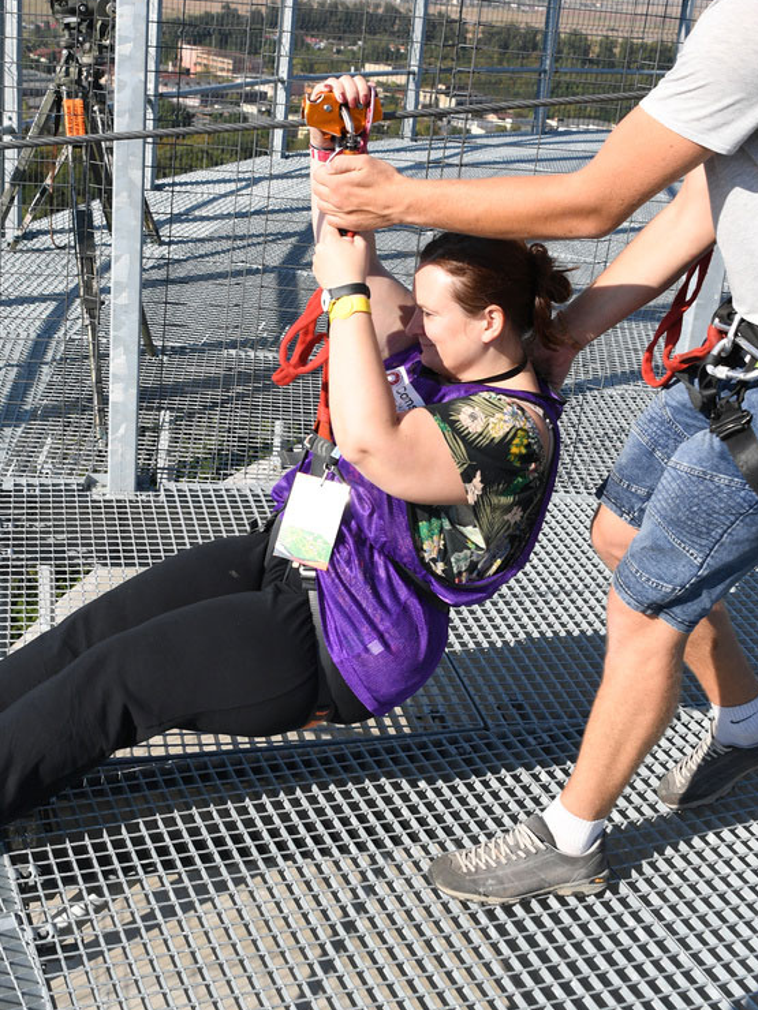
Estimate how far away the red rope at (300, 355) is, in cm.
207.0
